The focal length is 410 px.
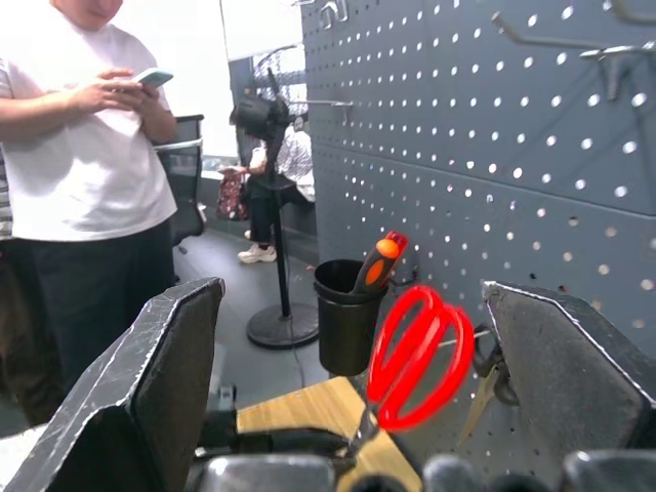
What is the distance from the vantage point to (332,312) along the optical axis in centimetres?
43.4

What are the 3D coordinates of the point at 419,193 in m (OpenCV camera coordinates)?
(0.105, -0.057, 0.443)

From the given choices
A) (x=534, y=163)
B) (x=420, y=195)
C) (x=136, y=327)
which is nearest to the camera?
(x=136, y=327)

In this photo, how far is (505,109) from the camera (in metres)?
0.31

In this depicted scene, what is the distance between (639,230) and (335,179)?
450 millimetres

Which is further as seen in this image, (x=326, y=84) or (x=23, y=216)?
(x=23, y=216)

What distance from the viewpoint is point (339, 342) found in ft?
1.47

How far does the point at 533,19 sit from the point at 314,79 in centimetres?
41.6

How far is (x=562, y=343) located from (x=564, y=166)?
24.8cm

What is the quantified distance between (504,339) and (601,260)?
222 millimetres

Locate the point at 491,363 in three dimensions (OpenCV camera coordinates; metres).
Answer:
(0.154, 0.109, 0.368)

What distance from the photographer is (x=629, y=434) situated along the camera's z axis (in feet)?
0.20

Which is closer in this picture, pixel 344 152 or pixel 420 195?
pixel 420 195

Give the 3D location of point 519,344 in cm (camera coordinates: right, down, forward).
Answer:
(4.4, 2.2, 9.0)

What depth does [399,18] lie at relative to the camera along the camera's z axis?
16.23 inches

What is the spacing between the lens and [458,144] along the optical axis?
0.37 metres

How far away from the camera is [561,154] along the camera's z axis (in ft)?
0.91

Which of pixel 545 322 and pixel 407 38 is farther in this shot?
pixel 407 38

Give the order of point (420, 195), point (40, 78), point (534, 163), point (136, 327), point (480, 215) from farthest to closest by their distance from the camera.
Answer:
point (40, 78)
point (420, 195)
point (480, 215)
point (534, 163)
point (136, 327)

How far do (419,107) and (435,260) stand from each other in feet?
0.53

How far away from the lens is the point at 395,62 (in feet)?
1.43

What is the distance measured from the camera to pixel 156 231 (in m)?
1.03

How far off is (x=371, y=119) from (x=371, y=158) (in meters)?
0.05
